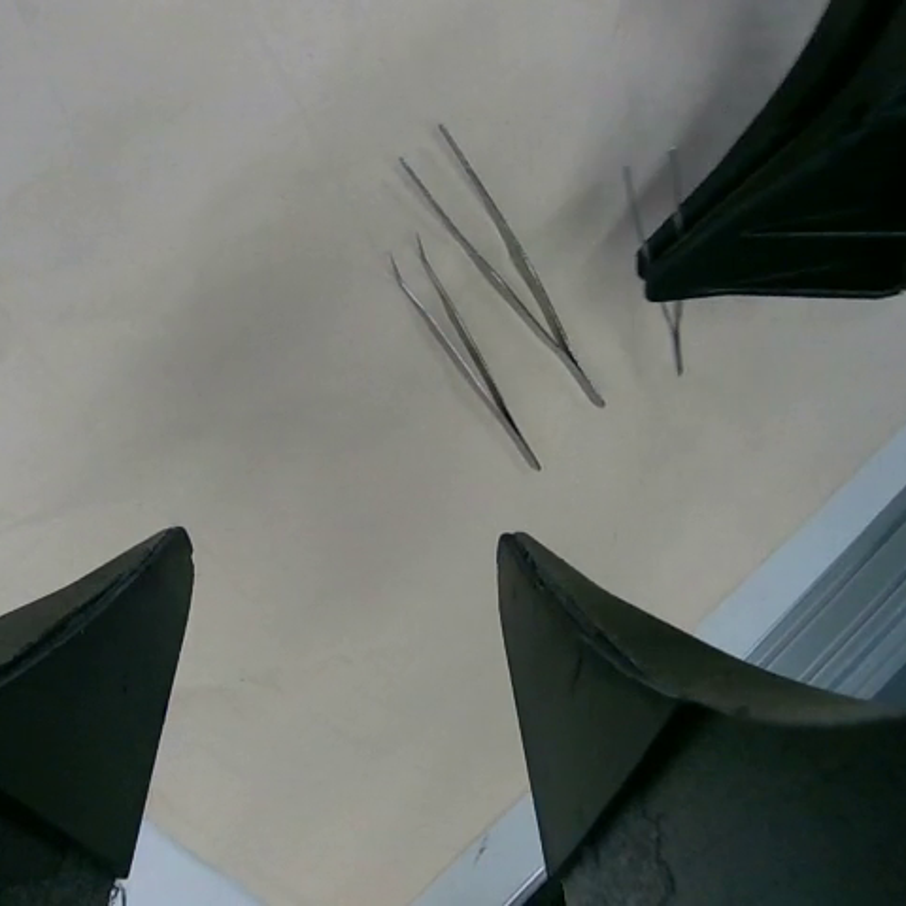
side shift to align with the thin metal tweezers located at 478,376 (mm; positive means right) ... +49
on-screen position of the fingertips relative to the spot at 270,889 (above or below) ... above
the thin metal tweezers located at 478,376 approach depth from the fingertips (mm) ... 153
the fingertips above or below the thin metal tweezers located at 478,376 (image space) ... below
